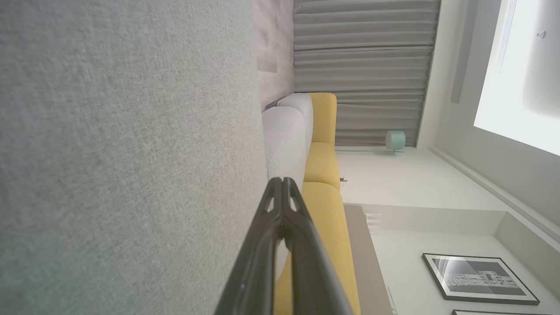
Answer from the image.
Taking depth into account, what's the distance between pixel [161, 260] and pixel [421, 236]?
239.1 centimetres.
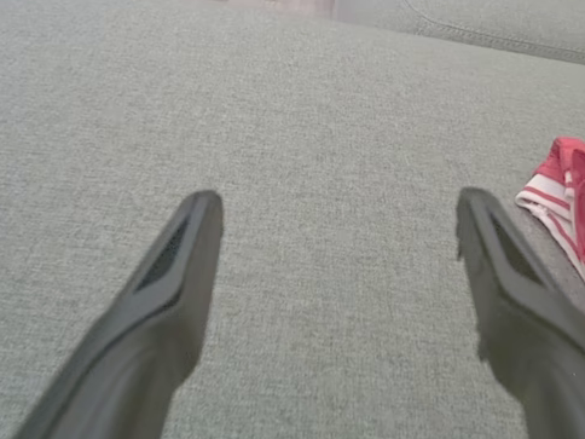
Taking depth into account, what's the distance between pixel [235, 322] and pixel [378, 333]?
5.2 centimetres.
